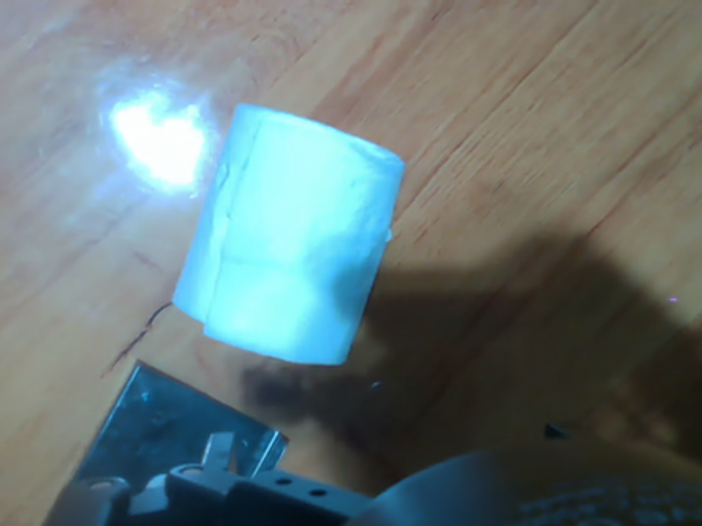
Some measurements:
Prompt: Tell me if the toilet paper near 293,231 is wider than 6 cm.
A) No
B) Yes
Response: B)

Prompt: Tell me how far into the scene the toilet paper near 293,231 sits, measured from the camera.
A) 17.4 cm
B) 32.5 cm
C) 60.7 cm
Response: B)

